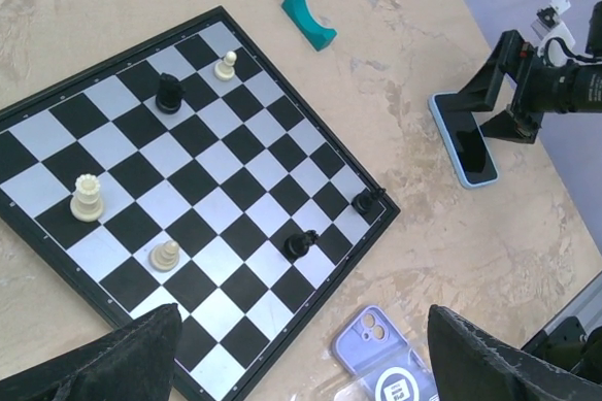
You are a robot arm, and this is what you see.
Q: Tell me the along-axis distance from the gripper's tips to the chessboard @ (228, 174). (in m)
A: roughly 0.263 m
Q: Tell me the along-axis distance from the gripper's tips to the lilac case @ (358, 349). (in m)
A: roughly 0.150 m
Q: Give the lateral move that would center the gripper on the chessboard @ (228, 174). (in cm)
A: left: 9.0 cm
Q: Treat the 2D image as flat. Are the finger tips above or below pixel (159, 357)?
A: above
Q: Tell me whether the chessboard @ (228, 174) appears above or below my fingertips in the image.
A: above
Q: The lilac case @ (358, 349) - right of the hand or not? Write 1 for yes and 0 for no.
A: 1
